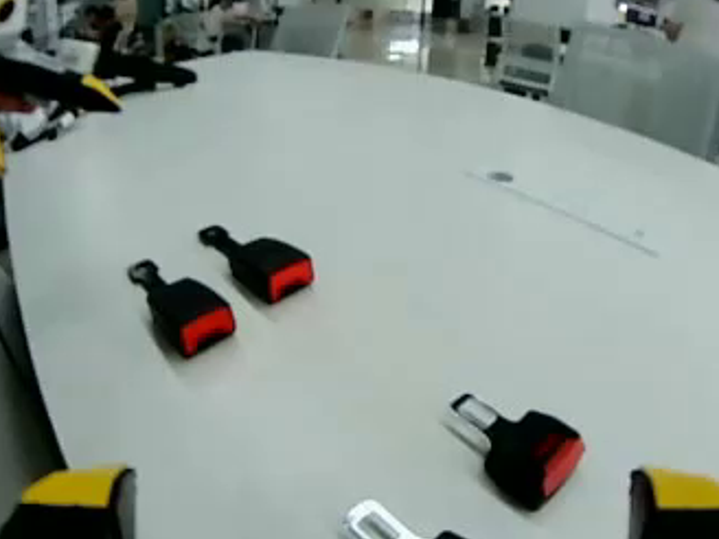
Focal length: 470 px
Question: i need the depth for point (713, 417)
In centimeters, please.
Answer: About 27.2 centimeters

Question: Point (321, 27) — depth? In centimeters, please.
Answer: About 169.8 centimeters

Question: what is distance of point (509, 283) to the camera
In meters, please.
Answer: About 0.440 meters

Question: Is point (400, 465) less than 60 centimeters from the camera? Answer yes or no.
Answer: Yes

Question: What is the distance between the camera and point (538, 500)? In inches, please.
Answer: About 8.7 inches

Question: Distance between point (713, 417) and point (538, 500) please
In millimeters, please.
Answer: About 188 millimeters

